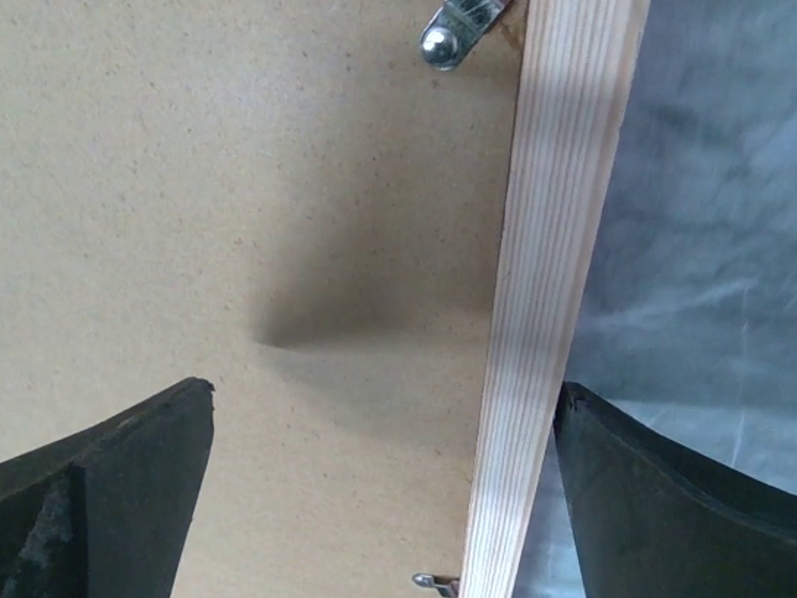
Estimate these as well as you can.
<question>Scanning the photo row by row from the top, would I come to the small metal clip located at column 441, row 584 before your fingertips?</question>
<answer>No.</answer>
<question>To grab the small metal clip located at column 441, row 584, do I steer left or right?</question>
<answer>Right.</answer>
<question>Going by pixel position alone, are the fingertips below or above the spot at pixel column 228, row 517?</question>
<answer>Above.</answer>
